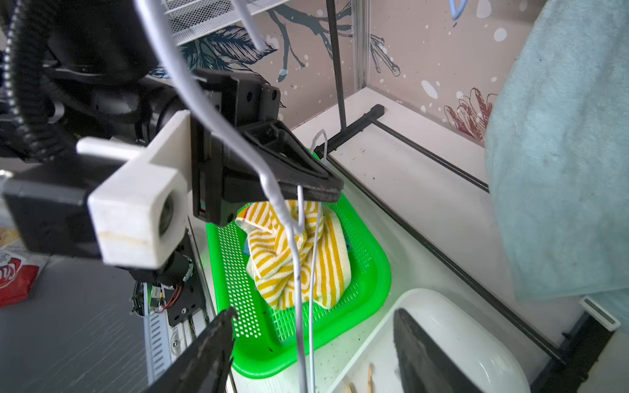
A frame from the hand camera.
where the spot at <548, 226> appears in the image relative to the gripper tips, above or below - above
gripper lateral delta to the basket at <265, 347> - 0.08m to the left
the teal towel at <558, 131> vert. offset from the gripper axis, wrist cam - 0.03m up
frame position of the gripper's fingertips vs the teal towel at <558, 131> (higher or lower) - lower
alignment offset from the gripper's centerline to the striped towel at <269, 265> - 0.07m to the left, 0.18m down
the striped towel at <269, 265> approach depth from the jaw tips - 0.22m
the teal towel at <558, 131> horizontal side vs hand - right
